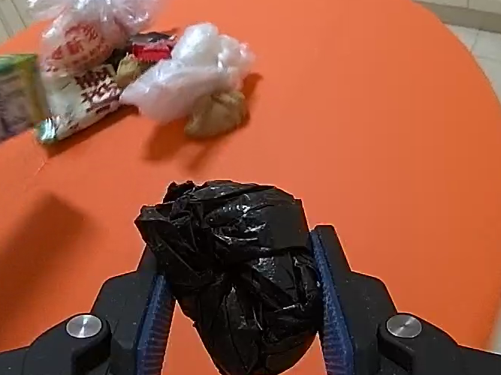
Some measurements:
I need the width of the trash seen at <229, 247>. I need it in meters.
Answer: 0.03 meters.
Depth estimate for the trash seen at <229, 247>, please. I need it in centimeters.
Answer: 10 centimeters.
